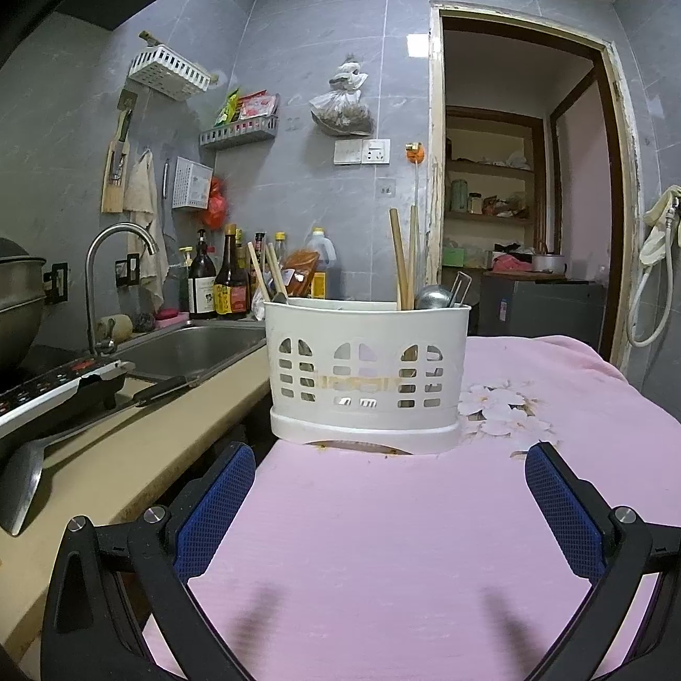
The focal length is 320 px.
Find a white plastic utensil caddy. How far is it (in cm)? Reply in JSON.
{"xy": [354, 372], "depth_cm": 26.2}
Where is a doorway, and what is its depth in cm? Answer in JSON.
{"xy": [531, 140], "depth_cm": 177.2}
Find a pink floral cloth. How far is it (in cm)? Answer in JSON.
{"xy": [351, 563], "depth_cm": 15.6}
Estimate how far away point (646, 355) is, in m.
0.887
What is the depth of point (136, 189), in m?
0.553
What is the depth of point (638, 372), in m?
0.913
